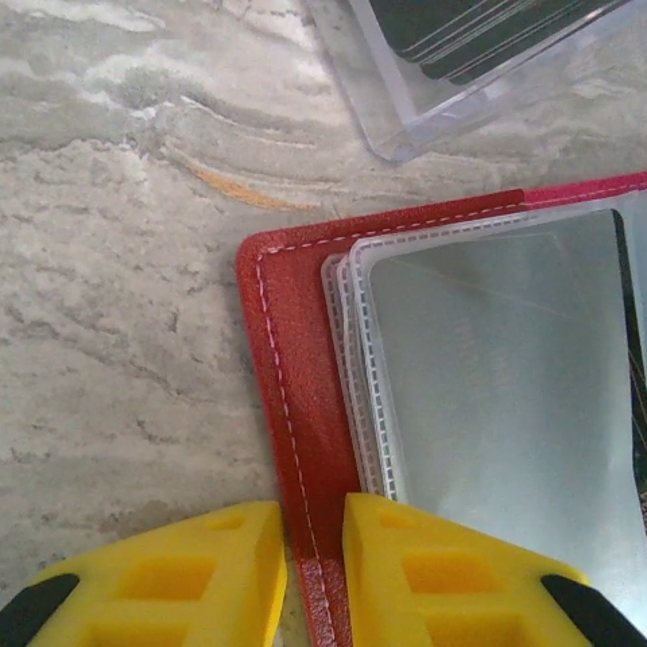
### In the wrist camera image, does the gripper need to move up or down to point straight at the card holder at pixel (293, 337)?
Up

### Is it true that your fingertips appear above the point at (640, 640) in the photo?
Yes

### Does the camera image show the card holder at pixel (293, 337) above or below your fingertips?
Above

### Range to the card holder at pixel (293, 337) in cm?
Around 9.1 cm

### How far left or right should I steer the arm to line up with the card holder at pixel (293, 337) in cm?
Left by 0.3 cm

